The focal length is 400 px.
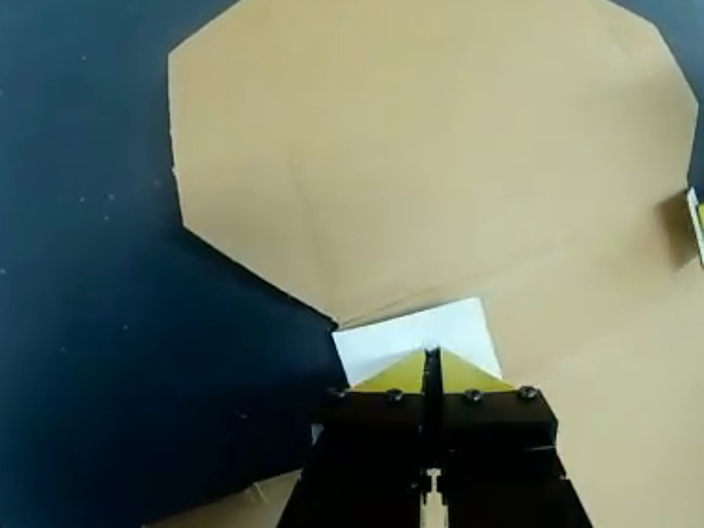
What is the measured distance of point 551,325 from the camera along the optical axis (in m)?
0.13

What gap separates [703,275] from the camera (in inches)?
5.59

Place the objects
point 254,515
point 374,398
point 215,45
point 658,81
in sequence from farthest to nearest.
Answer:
point 658,81 > point 215,45 > point 254,515 > point 374,398

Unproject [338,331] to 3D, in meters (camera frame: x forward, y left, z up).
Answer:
(0.121, 0.004, -0.021)

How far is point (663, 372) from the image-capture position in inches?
5.17

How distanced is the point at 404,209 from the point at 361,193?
15mm

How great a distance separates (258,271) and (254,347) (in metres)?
0.02

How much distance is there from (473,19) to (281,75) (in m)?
0.09

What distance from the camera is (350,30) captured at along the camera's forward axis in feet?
0.45

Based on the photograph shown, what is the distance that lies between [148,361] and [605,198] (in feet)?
0.61

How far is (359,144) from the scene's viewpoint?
13.1 cm

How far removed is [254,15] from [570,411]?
0.656 ft

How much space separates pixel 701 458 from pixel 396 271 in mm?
194

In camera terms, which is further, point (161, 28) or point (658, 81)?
point (658, 81)

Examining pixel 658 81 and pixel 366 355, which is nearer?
pixel 366 355

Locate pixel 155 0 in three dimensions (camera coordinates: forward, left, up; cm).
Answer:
(13.1, 9.6, 11.0)

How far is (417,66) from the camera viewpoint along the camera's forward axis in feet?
0.45

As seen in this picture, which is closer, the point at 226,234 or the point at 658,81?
the point at 226,234

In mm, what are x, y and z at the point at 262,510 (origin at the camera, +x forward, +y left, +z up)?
(110, 33, -81)

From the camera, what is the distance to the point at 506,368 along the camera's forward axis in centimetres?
12.5

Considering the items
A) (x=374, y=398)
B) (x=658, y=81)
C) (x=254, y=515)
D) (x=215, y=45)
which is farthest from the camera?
(x=658, y=81)

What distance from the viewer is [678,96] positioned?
0.16m

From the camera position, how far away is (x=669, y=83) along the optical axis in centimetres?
15.9
